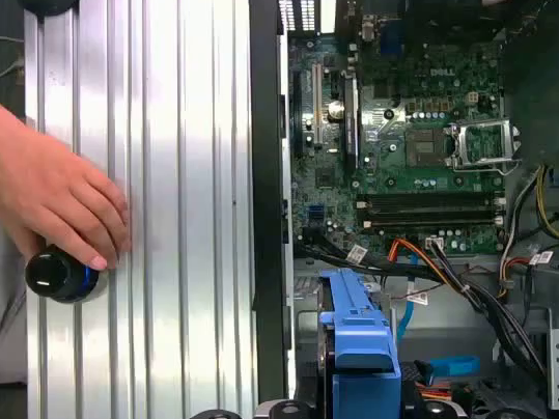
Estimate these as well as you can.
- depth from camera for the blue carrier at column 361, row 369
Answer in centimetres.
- 12.4 cm
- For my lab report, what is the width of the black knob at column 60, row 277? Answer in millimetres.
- 44 mm
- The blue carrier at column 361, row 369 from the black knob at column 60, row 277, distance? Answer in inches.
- 15.6 in
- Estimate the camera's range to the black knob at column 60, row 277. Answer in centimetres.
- 40.7 cm
